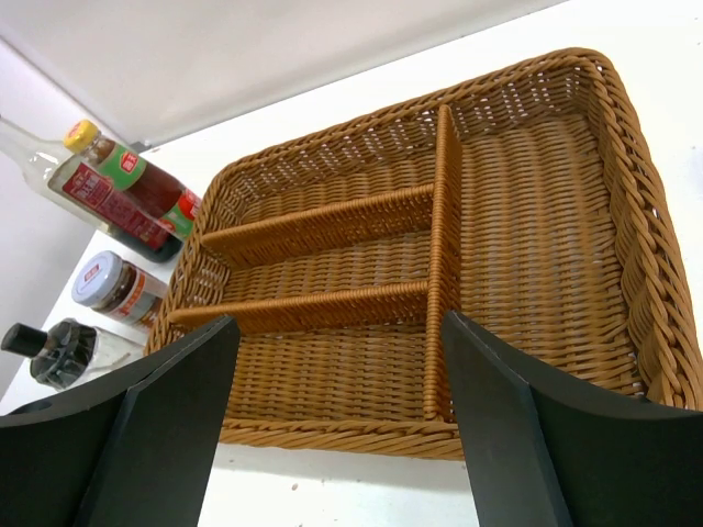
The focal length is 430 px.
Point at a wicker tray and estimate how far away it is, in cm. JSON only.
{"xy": [335, 238], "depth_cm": 39.8}
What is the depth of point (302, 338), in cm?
37.5
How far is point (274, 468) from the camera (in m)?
0.337
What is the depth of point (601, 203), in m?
0.304
